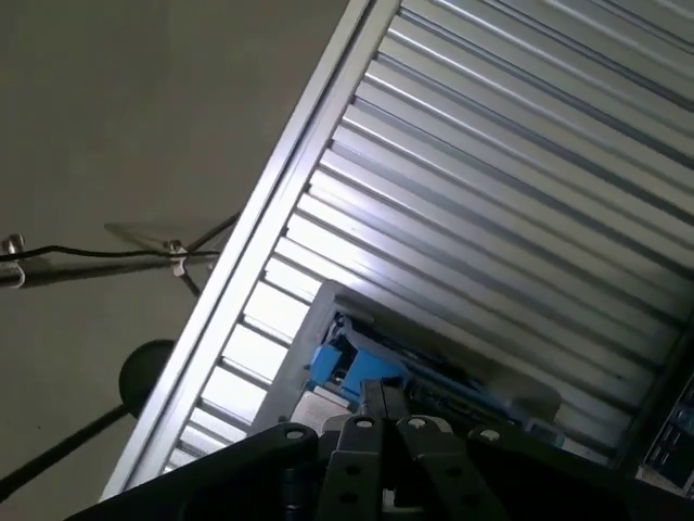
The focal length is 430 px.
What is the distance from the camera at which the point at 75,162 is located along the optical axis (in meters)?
1.191

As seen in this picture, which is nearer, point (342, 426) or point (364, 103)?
point (342, 426)

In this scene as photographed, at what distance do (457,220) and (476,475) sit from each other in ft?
0.933

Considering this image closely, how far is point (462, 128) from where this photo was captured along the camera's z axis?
0.354 meters

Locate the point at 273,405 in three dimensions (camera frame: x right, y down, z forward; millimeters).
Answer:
(-58, 111, 344)

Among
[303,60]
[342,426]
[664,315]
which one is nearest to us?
[342,426]

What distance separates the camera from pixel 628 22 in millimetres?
351

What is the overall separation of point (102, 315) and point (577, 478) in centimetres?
133.0

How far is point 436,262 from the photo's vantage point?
35.3 cm

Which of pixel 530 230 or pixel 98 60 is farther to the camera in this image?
pixel 98 60

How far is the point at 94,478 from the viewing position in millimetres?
1199

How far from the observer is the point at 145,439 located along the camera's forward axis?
357 mm

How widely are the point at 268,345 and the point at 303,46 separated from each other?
1.052 m

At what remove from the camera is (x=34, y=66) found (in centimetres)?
119.7

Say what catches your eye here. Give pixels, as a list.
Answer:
- disk (434, 373)

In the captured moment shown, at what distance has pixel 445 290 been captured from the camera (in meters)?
0.352

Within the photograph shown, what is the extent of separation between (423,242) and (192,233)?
0.958m

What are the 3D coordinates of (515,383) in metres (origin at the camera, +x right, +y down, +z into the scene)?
(0.138, 0.096, 0.350)
